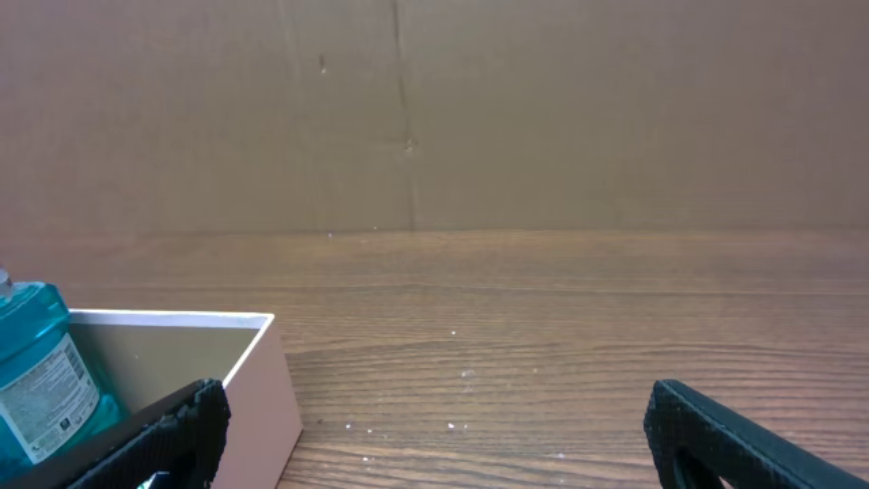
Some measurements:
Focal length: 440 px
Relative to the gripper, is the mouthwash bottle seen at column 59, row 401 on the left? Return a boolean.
true
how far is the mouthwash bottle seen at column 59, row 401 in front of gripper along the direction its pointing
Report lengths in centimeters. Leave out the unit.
13.2
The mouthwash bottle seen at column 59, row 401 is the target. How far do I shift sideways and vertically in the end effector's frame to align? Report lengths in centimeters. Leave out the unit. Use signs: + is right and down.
[-23.1, 13.1]
